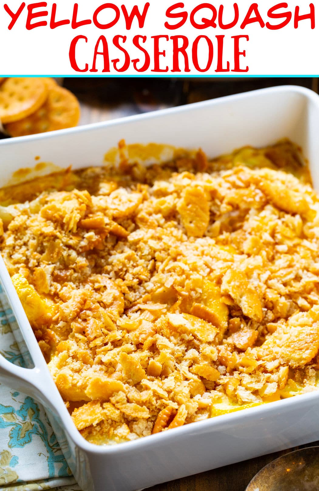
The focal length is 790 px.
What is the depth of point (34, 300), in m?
0.376
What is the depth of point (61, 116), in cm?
49.0
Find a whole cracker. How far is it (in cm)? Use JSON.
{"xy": [49, 115], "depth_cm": 49.3}
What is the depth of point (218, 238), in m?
0.414
